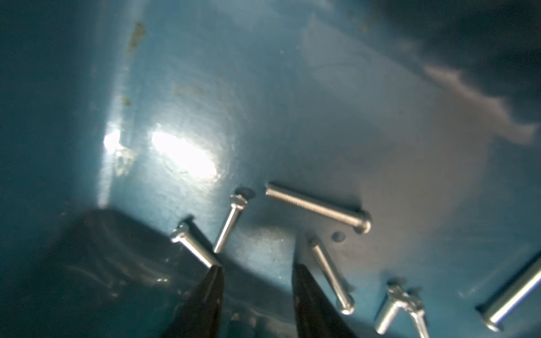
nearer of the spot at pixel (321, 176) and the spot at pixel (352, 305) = spot at pixel (321, 176)
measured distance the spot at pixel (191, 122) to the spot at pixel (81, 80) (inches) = 1.7
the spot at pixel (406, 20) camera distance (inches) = 2.3
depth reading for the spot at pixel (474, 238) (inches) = 3.3
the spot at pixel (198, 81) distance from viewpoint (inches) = 2.7
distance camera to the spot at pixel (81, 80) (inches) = 2.8
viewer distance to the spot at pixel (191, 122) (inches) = 2.9
